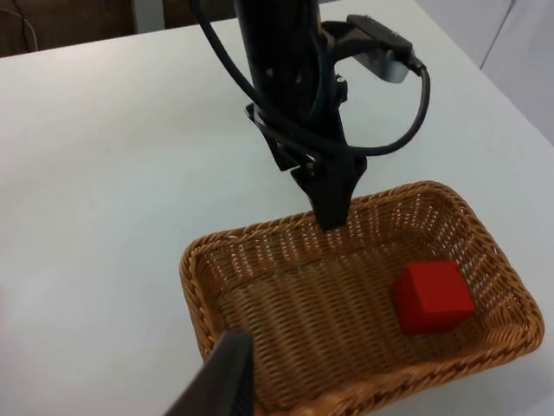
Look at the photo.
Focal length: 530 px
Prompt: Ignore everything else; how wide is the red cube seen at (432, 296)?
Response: 3 inches

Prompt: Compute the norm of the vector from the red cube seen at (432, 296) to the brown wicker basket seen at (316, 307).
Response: 4 inches

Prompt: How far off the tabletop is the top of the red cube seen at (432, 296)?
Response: 3 inches

